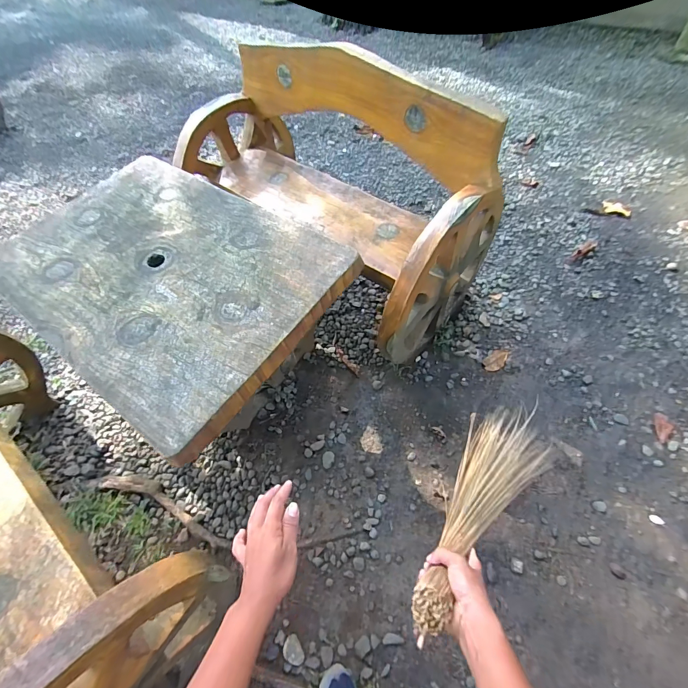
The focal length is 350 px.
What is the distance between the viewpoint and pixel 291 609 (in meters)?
1.051

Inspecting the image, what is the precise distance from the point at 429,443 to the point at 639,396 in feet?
2.755

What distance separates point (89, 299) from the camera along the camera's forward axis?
87.3cm

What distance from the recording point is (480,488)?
27.44 inches

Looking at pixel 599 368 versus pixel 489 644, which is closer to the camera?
pixel 489 644

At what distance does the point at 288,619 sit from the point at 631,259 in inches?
85.10

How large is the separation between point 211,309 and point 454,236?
0.722 metres

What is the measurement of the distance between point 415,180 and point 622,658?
241.5 cm

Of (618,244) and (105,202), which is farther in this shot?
(618,244)

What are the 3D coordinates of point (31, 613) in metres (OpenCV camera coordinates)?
(-0.627, 0.540, 0.705)

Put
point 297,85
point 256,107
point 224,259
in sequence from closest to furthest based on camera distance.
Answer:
point 224,259
point 297,85
point 256,107

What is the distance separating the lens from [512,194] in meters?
2.179

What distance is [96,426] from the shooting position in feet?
4.795

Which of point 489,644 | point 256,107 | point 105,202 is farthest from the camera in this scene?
point 256,107

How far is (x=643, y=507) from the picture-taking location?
1.137 meters

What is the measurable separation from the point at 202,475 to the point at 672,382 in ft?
6.051

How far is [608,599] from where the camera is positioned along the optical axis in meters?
1.028

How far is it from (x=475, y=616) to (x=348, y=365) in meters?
1.135

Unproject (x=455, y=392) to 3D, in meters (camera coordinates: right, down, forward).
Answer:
(0.449, 0.196, 1.421)

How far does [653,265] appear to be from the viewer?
5.717 feet

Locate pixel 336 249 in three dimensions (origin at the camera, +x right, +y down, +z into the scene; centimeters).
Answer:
(-1.8, -23.6, 87.7)

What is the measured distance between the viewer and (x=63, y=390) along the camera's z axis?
5.086 ft

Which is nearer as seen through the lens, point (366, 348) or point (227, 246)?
point (227, 246)
